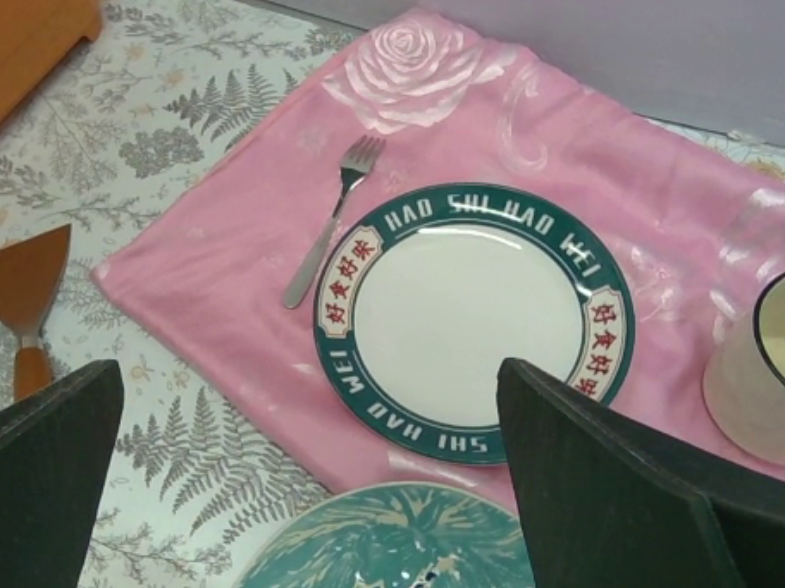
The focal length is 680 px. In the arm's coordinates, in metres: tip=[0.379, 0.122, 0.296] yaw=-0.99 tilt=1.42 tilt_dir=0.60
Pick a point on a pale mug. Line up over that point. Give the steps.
Pale mug: pixel (778, 398)
Going straight down, the gripper lands at: (376, 571)
Offset right in the picture ~ 0.204 m
Offset up in the picture ~ 0.065 m
Picture right, in the arm's axes = (cos(yaw), sin(yaw)) = (cos(-0.99), sin(-0.99)) = (0.549, -0.836)
Picture up, in the arm's axes = (-sin(yaw), cos(yaw)) = (0.836, 0.549)
Move = offset right * picture right + offset up * picture up = 0.204 * (0.549, -0.836) + 0.065 * (0.836, 0.549) = (0.166, -0.135) m
Target = tip + move = (0.379, 0.122) + (0.166, -0.135) = (0.545, -0.013) m
Length of the move = sqrt(0.166**2 + (-0.135)**2) = 0.214 m
Lined up already (within 0.02 m)? 0.214 >= 0.02, so no
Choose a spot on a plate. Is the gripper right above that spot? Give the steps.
Plate: pixel (457, 281)
Going straight down, the gripper lands at: (376, 571)
Offset right in the picture ~ 0.062 m
Offset up in the picture ~ 0.183 m
Picture right, in the arm's axes = (cos(yaw), sin(yaw)) = (cos(-0.99), sin(-0.99)) = (0.549, -0.836)
Picture up, in the arm's axes = (-sin(yaw), cos(yaw)) = (0.836, 0.549)
Move = offset right * picture right + offset up * picture up = 0.062 * (0.549, -0.836) + 0.183 * (0.836, 0.549) = (0.187, 0.049) m
Target = tip + move = (0.379, 0.122) + (0.187, 0.049) = (0.566, 0.171) m
Length of the move = sqrt(0.187**2 + 0.049**2) = 0.193 m
Lined up (within 0.02 m)? 0.193 >= 0.02, so no
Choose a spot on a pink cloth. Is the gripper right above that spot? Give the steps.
Pink cloth: pixel (469, 109)
Going straight down, the gripper lands at: (376, 571)
Offset right in the picture ~ 0.087 m
Offset up in the picture ~ 0.330 m
Picture right, in the arm's axes = (cos(yaw), sin(yaw)) = (cos(-0.99), sin(-0.99)) = (0.549, -0.836)
Picture up, in the arm's axes = (-sin(yaw), cos(yaw)) = (0.836, 0.549)
Move = offset right * picture right + offset up * picture up = 0.087 * (0.549, -0.836) + 0.330 * (0.836, 0.549) = (0.324, 0.108) m
Target = tip + move = (0.379, 0.122) + (0.324, 0.108) = (0.703, 0.230) m
Length of the move = sqrt(0.324**2 + 0.108**2) = 0.342 m
Lined up (within 0.02 m)? 0.342 >= 0.02, so no
